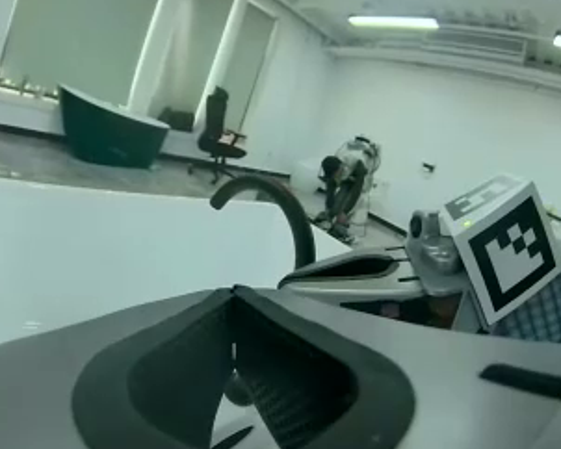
The spot at pixel (125, 151) sits 264 centimetres from the camera.
Between the spot at pixel (169, 169) and the spot at pixel (143, 125), the distance is 83 centimetres.
Ranking the spot at pixel (153, 58) and the spot at pixel (396, 95) by depth, the farther comes out as the spot at pixel (396, 95).
In camera coordinates, the spot at pixel (283, 26) has a depth of 384 centimetres.
The depth at the spot at pixel (108, 52) is 252 centimetres.
The actual distance between the spot at pixel (108, 52) and the spot at pixel (125, 151) is close to 133 centimetres.
Depth comparison of the spot at pixel (169, 169) and the spot at pixel (143, 125): the farther is the spot at pixel (169, 169).
